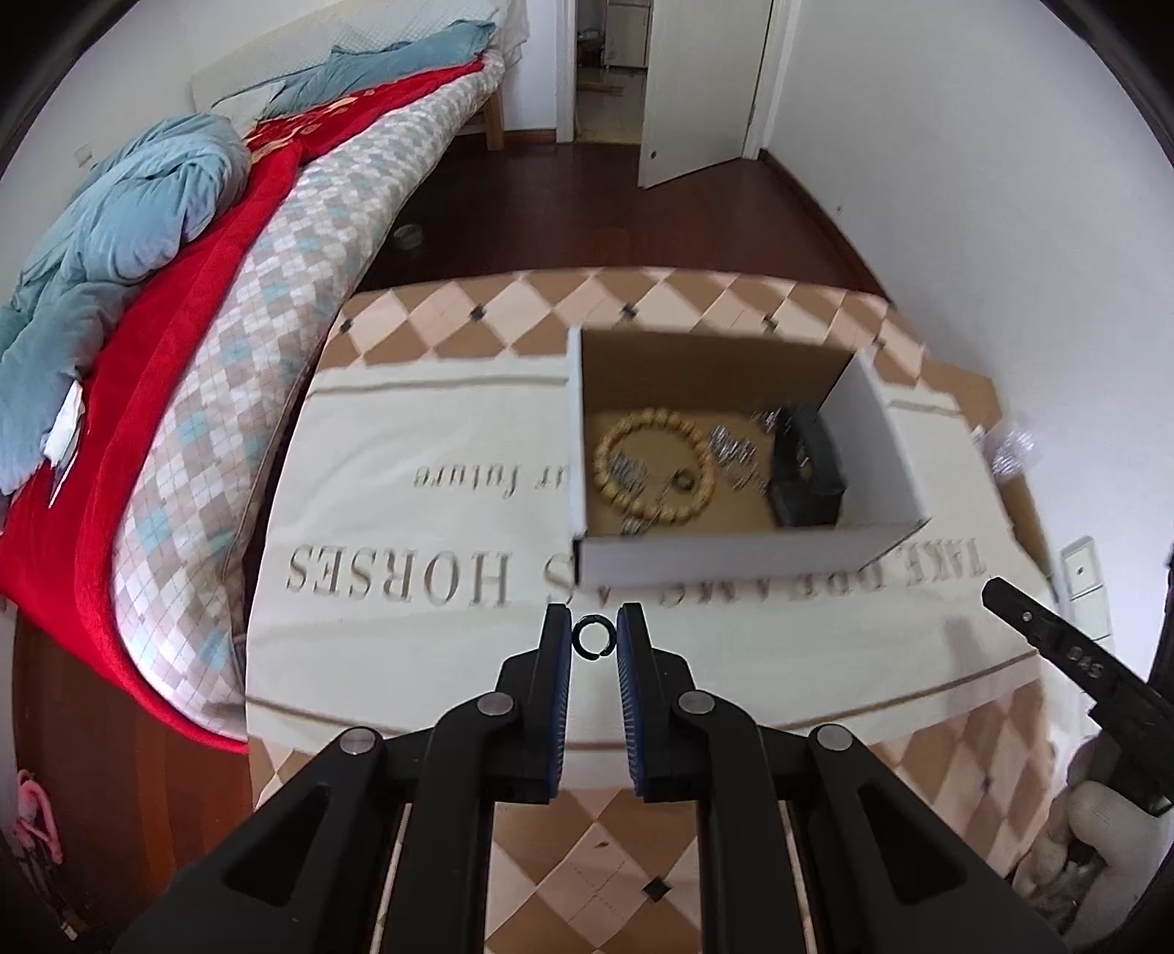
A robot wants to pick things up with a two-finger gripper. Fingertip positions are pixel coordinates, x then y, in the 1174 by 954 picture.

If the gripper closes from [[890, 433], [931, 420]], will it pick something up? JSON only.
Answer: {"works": false, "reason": "misses"}

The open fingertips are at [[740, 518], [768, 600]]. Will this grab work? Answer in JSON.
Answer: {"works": true}

